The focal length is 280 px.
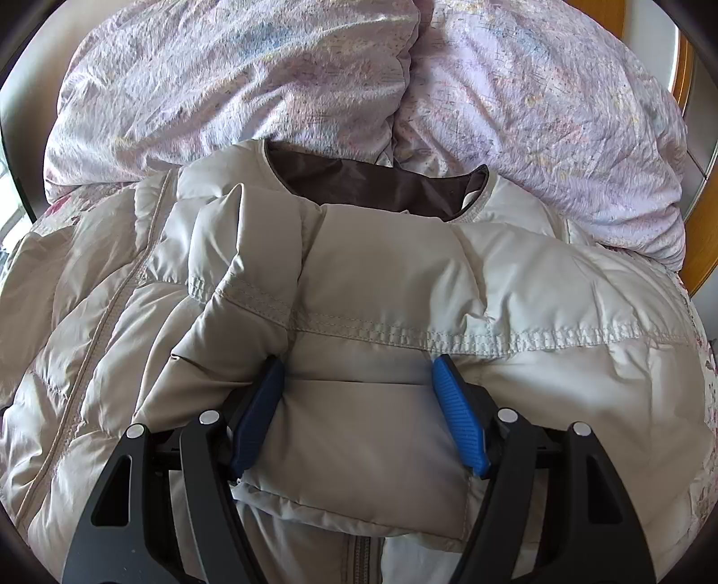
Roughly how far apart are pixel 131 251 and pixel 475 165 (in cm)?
29.9

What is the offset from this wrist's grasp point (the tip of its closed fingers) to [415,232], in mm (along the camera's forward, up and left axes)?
(3, 65, -27)

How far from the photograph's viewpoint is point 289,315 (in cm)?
10.5

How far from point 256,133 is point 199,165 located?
5.9 cm

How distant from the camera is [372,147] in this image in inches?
8.64

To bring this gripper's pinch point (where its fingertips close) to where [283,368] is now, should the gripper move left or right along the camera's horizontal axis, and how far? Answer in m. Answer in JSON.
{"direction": "left", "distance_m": 0.031}

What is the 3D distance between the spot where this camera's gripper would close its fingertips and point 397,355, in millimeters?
25

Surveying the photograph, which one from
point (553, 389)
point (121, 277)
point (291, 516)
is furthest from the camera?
point (121, 277)

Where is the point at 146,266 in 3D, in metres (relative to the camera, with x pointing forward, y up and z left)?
(0.134, 0.015, 0.131)

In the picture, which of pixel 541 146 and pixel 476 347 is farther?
pixel 541 146

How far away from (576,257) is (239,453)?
0.615ft

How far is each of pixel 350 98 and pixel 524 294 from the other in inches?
8.03

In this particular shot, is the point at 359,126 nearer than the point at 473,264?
No

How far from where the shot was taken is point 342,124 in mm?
203

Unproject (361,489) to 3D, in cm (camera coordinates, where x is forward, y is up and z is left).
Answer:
(7.6, -6.7, -0.1)

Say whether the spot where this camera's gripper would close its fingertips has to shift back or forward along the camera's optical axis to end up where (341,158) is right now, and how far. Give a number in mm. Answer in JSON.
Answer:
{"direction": "forward", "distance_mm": 76}

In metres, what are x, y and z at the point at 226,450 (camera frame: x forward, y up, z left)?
(0.061, -0.044, 0.036)

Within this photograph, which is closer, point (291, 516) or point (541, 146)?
point (291, 516)

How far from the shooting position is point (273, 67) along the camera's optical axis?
0.559 ft

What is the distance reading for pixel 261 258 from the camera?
0.318ft

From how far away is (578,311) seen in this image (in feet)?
0.35

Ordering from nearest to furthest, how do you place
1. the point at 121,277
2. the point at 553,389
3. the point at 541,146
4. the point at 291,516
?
the point at 291,516 < the point at 553,389 < the point at 121,277 < the point at 541,146

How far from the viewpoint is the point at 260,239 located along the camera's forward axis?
0.10 meters

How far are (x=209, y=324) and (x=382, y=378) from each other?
7.0cm

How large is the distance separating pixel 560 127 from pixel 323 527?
348 mm

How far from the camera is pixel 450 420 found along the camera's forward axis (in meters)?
0.09

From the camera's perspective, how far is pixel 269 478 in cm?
7.7
